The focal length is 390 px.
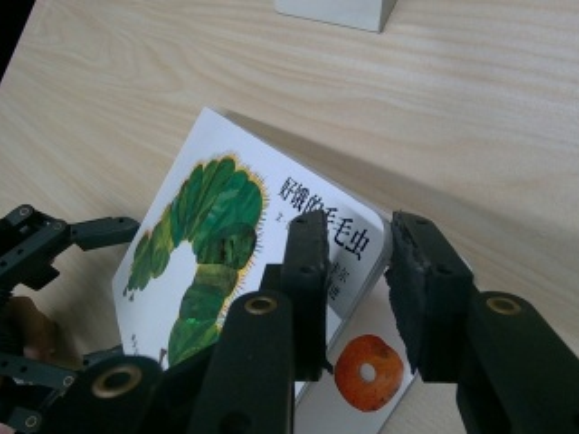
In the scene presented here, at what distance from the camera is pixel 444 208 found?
169mm

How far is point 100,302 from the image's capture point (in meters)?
0.291

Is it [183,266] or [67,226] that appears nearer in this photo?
[183,266]

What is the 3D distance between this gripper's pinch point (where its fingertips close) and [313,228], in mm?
20

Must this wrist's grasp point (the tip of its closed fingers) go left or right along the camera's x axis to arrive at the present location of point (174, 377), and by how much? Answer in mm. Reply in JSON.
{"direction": "left", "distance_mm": 37}

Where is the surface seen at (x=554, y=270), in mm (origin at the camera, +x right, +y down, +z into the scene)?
(102, 21, 142)

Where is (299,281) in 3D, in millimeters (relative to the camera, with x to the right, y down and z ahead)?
(2, 12, 75)

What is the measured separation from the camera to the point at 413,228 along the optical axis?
91mm

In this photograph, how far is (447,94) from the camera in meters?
0.177

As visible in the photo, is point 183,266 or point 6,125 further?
point 6,125

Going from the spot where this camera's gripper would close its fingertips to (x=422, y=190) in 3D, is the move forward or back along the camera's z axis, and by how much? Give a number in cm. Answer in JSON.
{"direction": "forward", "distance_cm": 6.5}

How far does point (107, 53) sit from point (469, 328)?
0.369 meters

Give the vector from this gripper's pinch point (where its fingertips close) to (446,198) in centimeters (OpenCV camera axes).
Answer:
(5.1, -1.5, 5.8)

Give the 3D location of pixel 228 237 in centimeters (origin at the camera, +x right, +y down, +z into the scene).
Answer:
(-2.6, 0.9, 17.7)

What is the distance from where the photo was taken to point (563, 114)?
14.9 cm

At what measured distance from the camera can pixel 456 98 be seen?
174mm

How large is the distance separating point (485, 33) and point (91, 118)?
304 mm

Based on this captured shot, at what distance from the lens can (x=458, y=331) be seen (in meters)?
0.072

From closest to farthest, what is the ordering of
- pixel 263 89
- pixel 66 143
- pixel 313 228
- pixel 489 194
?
1. pixel 313 228
2. pixel 489 194
3. pixel 263 89
4. pixel 66 143

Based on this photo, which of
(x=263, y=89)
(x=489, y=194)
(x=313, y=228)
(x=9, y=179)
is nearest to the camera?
(x=313, y=228)

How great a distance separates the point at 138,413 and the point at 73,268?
0.302m

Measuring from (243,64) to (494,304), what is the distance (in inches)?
8.98

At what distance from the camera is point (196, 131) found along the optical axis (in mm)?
248

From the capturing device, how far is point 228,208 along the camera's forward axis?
184 millimetres

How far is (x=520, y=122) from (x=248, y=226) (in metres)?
0.123

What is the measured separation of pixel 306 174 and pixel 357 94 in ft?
0.254

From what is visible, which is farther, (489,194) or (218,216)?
(218,216)
